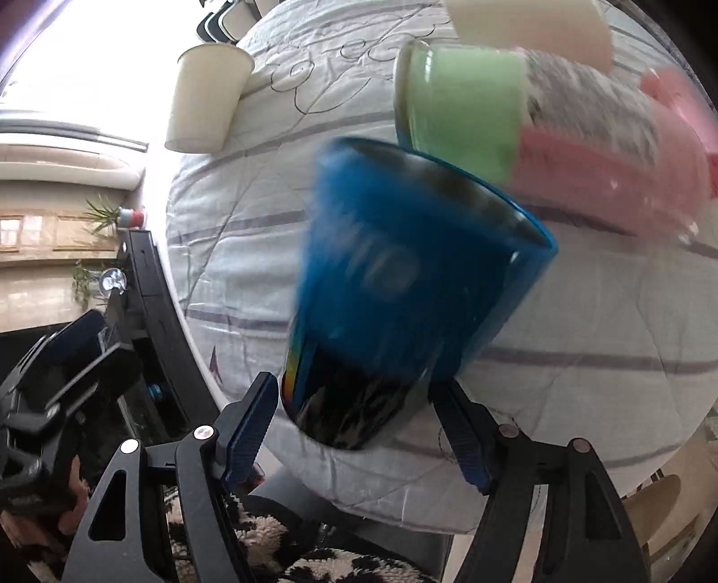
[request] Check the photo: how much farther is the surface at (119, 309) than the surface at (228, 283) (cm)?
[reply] About 95.2 cm
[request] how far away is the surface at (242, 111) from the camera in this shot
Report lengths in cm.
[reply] About 17.6 cm
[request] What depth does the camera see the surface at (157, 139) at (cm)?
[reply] About 153.8 cm
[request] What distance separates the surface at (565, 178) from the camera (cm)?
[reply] About 9.5 cm
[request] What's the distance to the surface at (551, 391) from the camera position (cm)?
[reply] About 10.7 cm
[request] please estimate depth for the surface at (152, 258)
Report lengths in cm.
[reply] About 138.2 cm
